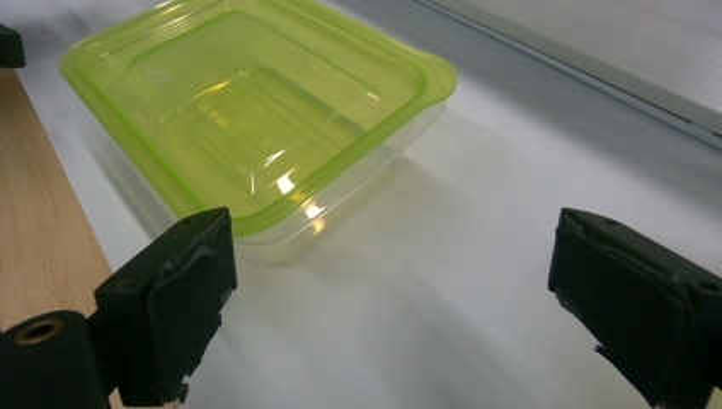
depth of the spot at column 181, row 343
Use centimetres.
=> Approx. 6.7 cm.
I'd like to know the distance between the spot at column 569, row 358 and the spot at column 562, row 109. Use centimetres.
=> Approx. 13.1 cm.
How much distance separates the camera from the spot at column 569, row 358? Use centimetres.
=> Approx. 13.0 cm.
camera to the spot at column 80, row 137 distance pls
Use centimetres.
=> Approx. 21.2 cm.
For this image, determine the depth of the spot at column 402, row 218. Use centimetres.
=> Approx. 16.7 cm.
